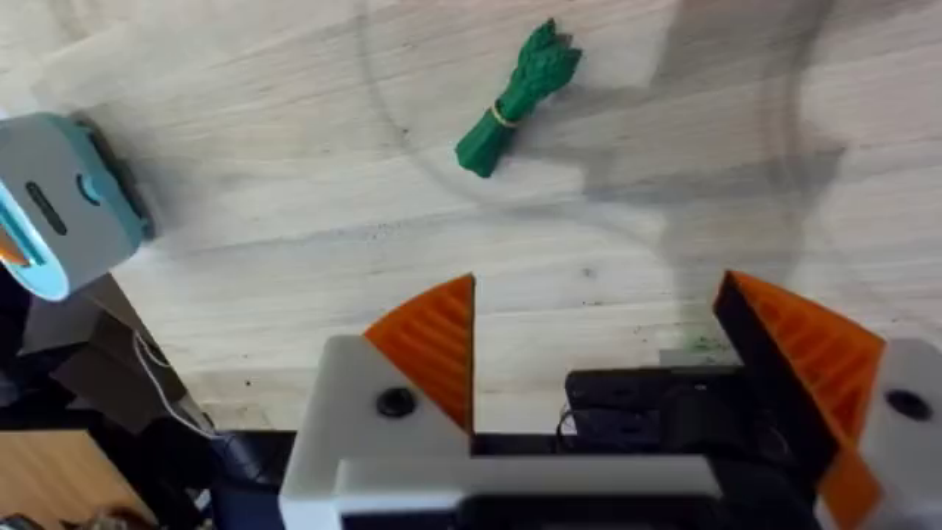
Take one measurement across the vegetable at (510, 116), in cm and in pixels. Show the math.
Actual size ≈ 9.6 cm
Edges: (474, 172), (565, 34)
Size in pixels = √((565 - 474)² + (172 - 34)²) = 165 px
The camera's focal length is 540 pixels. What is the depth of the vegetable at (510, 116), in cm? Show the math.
Distance from the camera = focal length × actual size / size in pixels = 540 × 9.6 / 165 = 31.4 cm
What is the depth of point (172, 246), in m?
0.499
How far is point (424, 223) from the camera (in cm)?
40.3
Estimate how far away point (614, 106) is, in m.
0.320
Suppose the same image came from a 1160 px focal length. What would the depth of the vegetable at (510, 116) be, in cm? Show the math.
Distance from the camera = focal length × actual size / size in pixels = 1160 × 9.6 / 165 = 67.5 cm
